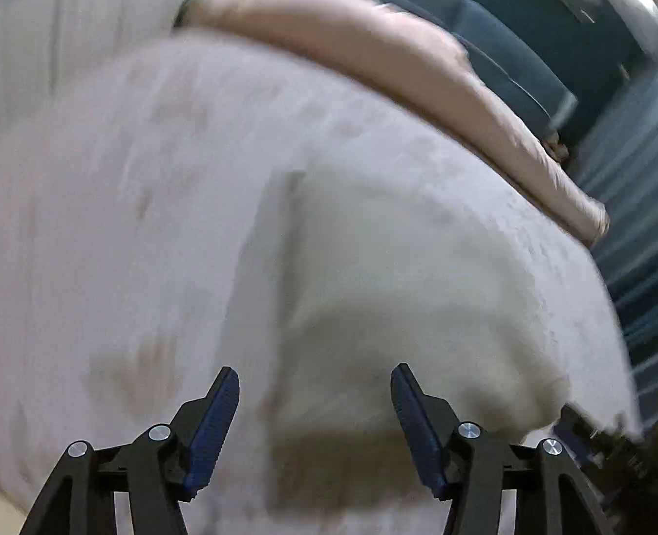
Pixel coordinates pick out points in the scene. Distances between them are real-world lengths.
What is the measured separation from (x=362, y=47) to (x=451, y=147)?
1.060 feet

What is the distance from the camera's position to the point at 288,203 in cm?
27.2

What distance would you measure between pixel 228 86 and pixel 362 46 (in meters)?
0.43

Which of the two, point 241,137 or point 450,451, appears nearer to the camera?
point 450,451

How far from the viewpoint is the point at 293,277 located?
0.739 ft

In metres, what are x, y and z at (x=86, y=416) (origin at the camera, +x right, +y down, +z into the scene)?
(-0.128, 0.075, 0.105)

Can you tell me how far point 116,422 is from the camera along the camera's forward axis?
11.3 cm

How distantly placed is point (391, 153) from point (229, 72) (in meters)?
0.28

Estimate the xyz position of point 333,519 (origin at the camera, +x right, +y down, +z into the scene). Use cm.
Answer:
(0.5, 16.0, 14.3)

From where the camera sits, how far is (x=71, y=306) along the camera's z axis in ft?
0.43

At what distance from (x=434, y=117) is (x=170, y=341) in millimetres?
800

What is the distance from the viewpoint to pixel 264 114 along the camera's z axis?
1.117 ft

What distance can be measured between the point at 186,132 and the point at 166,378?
0.24m

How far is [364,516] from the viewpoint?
0.494 feet

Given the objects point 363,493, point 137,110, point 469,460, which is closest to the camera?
point 469,460

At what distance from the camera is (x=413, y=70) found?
0.62 m

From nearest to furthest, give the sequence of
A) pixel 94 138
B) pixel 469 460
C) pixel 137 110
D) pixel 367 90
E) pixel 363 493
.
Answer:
pixel 469 460 < pixel 363 493 < pixel 94 138 < pixel 137 110 < pixel 367 90

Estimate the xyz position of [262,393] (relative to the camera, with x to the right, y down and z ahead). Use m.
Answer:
(-0.042, 0.078, 0.173)

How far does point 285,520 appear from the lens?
0.13m

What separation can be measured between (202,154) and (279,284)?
0.491 feet

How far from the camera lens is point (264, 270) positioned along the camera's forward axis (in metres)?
0.22

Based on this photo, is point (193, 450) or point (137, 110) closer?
point (193, 450)
